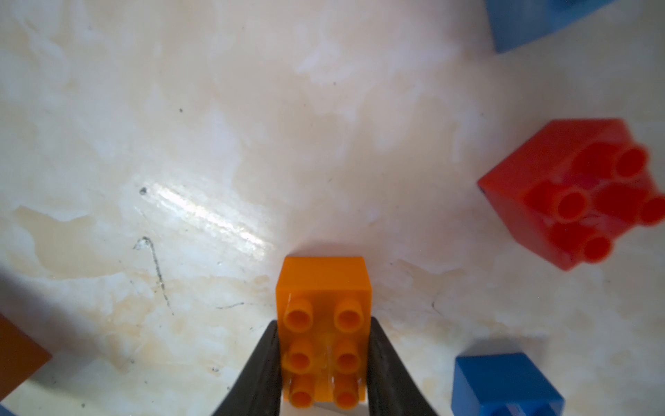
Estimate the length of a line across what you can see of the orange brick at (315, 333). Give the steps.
Actual size ≈ 3.2 cm
Opposite edges: (278, 333), (369, 333)
Size in pixels = 369 − 278 = 91 px
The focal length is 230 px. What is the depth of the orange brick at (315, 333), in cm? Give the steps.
Distance = focal length × actual size ÷ size in pixels = 230 × 3.2 ÷ 91 = 8.1 cm
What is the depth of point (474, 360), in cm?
10.5
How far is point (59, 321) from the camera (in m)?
0.10
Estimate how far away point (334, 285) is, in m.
0.08
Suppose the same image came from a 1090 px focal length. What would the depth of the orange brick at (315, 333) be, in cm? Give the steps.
Distance = focal length × actual size ÷ size in pixels = 1090 × 3.2 ÷ 91 = 38.3 cm
